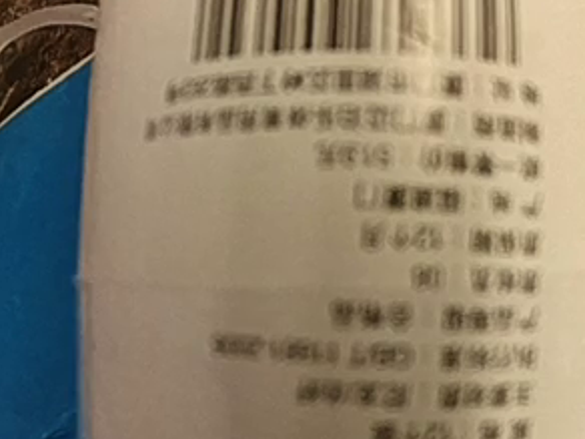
The actual distance between pixel (565, 119) and pixel (179, 253) is close to 1.1 inches.
Of pixel (21, 135) and pixel (367, 157), the one sitting further away is pixel (21, 135).
The estimated distance from pixel (197, 161) to pixel (325, 21) is 0.5 inches.
Pixel (35, 61) is at a depth of 15.2 inches.
Straight-line distance, pixel (35, 61) to pixel (367, 157): 15.3 inches.
Seen from the camera, pixel (197, 161) lies at a depth of 1.8 inches.
The camera's distance to pixel (565, 119) comes out to 1.8 inches.
